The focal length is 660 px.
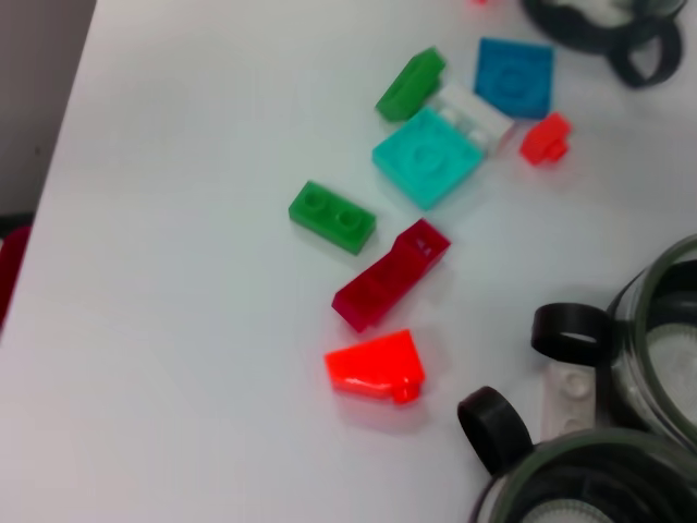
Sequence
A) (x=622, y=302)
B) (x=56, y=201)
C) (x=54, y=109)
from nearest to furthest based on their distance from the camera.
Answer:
(x=622, y=302) < (x=56, y=201) < (x=54, y=109)

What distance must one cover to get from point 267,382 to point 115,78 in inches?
5.83

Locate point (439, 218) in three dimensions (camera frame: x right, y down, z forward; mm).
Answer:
(33, -18, 259)

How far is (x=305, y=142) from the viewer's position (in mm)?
272

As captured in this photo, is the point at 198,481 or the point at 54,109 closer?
the point at 198,481

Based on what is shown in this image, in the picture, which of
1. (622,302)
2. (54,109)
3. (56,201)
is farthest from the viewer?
(54,109)

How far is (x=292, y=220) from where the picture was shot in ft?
0.846

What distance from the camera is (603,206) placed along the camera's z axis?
0.262 m

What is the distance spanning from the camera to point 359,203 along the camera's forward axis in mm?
261

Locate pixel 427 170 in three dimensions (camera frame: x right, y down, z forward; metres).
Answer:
(0.028, -0.037, 0.256)

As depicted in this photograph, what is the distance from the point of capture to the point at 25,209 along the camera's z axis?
1018 mm

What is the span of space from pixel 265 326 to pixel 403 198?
0.075 m

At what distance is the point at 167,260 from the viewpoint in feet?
0.821

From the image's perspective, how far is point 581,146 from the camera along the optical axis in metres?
0.272

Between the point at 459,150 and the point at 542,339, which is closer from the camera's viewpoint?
the point at 542,339

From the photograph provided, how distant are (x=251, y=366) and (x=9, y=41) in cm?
63.1

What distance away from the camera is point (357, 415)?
0.230m

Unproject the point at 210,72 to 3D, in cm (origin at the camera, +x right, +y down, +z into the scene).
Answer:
(-6.2, -8.3, 28.5)

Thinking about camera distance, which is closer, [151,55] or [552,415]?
[552,415]

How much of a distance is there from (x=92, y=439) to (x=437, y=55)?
0.643 feet

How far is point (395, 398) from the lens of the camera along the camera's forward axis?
22.4cm

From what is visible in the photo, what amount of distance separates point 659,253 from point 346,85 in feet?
0.468

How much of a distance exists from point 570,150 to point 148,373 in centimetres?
18.5
